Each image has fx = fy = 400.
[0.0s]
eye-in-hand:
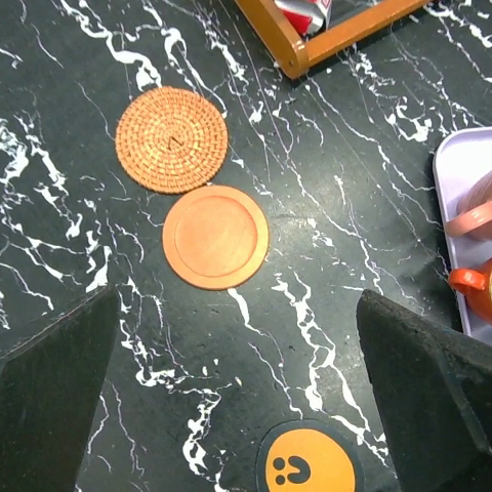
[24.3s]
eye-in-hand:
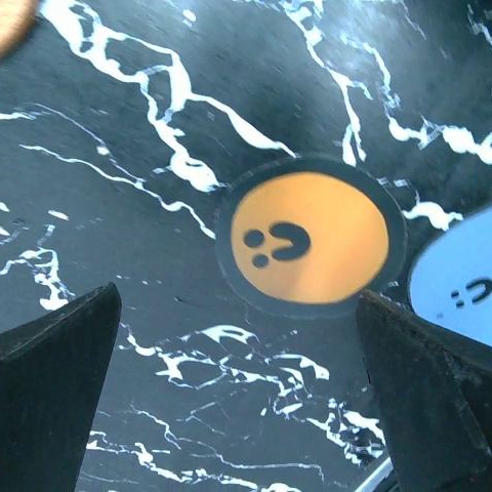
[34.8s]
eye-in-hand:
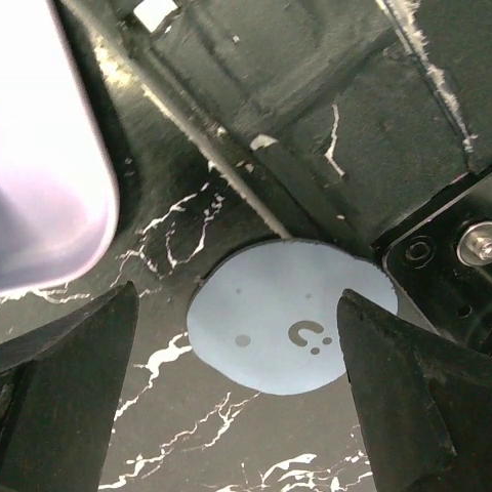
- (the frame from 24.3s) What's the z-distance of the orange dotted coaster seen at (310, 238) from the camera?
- Estimated at 7.3 inches.
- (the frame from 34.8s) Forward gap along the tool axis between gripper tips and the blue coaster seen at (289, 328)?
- I'd say 0.2 inches.
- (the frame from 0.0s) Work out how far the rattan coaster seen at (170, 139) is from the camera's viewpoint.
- The camera is 13.9 inches from the rattan coaster seen at (170, 139).
